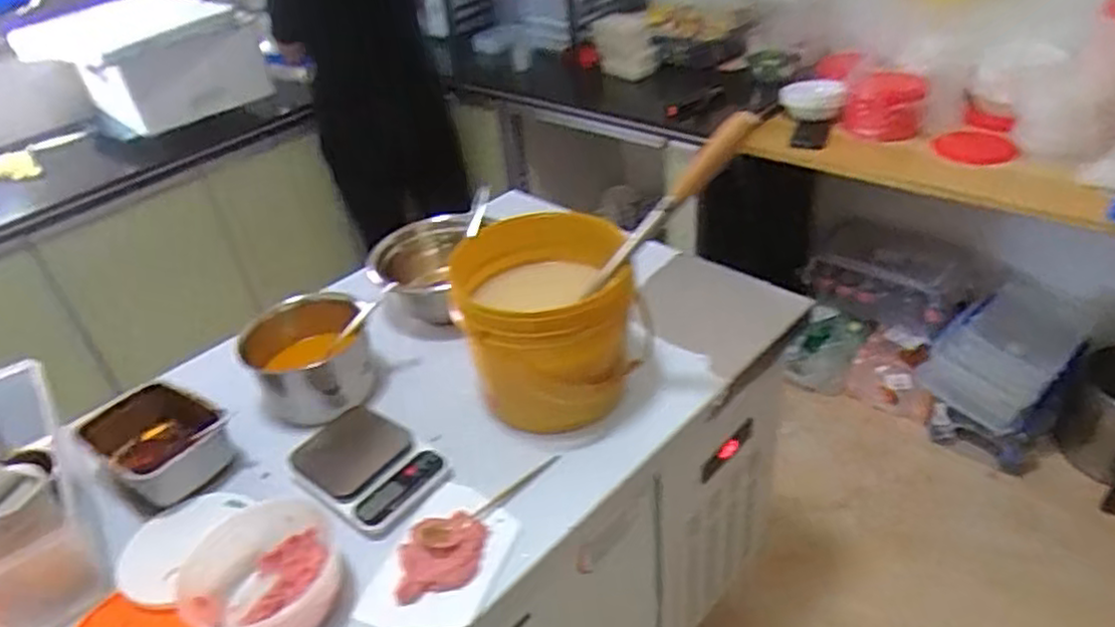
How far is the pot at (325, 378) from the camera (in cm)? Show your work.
Edges: (238, 359), (374, 359)
Physical size ≈ 19.1 cm
Size in the image = 374 − 238 = 136 px
Focal length ≈ 720 px
Distance from the camera = focal length × physical size / size in the image = 720 × 19.1 / 136 = 101.1 cm
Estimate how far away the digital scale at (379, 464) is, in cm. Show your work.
Edges: (321, 427), (408, 513)
Physical size ≈ 15.3 cm
Size in the image = √((408 − 321)² + (513 − 427)²) = 122 px
Distance from the camera = focal length × physical size / size in the image = 720 × 15.3 / 122 = 90.3 cm
